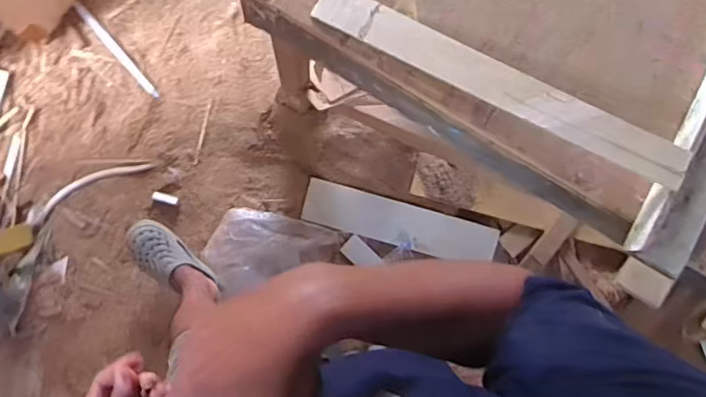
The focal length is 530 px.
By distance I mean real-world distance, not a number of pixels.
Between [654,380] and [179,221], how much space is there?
1.389 m

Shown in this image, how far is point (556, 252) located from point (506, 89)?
89.2 centimetres

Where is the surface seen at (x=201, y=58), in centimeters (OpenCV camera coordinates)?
(-44.8, -41.6, 156.2)

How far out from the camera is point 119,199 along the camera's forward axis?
4.921 feet

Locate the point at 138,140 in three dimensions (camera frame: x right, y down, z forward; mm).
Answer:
(-623, -170, 1530)

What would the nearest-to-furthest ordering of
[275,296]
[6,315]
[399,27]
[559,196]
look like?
[275,296] → [399,27] → [559,196] → [6,315]

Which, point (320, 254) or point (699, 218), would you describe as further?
point (320, 254)

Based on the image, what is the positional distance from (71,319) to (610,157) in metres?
1.438

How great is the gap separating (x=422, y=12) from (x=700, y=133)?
0.464 m

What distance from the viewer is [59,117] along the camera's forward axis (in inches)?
60.18

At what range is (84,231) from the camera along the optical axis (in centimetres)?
149.1

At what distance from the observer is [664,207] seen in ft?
2.619

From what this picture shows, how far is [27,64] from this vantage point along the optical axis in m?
1.528

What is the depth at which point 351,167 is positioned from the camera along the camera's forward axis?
5.098ft

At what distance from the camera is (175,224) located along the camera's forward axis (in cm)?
151.4

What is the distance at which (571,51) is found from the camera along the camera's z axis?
85.5cm

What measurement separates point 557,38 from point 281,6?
0.444 m

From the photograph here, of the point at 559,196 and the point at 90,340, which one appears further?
the point at 90,340

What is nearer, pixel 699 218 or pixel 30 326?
pixel 699 218

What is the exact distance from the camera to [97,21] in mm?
1559

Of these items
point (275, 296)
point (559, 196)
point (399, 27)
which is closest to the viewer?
point (275, 296)

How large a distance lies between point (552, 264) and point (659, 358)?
130.6cm

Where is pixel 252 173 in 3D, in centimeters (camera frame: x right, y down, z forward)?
(-29.7, -7.5, 154.8)
